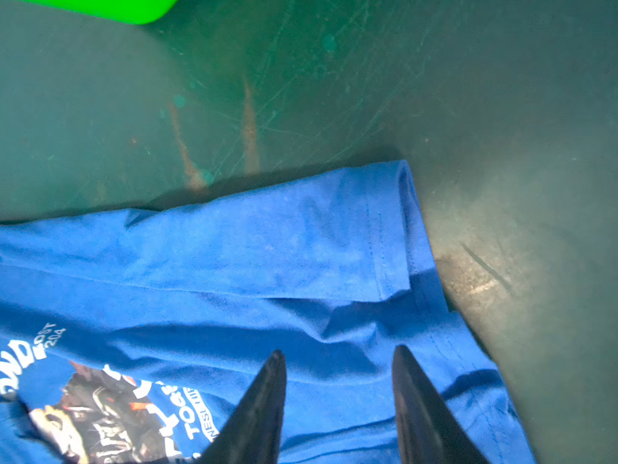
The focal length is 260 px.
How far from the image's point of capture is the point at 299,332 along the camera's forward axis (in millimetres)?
178

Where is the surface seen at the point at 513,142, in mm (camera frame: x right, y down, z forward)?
(102, -42, 118)

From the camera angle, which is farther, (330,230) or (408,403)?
(330,230)

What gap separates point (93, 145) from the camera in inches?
7.51

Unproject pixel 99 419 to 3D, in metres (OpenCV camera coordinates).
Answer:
(-0.188, 0.158, 0.263)

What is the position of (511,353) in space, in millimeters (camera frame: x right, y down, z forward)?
(119, 67, 144)

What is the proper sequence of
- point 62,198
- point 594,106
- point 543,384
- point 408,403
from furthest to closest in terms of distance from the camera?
point 62,198 → point 543,384 → point 594,106 → point 408,403

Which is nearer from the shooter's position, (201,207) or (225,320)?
(201,207)

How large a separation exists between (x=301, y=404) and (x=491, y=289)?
147 millimetres

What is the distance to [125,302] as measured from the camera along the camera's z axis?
218 millimetres

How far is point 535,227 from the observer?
12.4 centimetres

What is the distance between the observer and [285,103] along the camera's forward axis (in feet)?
0.48

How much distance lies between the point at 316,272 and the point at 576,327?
0.15 meters

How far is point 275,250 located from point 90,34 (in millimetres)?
170

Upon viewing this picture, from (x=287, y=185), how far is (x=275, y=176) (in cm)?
1.1

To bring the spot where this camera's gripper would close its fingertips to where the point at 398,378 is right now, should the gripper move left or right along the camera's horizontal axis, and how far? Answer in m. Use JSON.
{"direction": "right", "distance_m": 0.021}

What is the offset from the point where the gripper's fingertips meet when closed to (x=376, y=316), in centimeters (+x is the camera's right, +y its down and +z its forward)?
(3.4, 0.2, 6.2)

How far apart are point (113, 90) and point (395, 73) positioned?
176 mm

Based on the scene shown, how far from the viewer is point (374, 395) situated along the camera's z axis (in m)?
0.18

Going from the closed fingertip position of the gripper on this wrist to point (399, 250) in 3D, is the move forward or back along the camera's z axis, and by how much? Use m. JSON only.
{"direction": "forward", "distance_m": 0.041}

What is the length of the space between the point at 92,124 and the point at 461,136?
0.23m

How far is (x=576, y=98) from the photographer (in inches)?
4.18

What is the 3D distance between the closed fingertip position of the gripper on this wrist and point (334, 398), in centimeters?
10.9

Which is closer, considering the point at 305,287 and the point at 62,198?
the point at 305,287

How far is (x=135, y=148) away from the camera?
0.18 m

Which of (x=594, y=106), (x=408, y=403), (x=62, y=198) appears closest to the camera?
(x=408, y=403)

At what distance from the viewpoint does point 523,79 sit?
0.11 metres
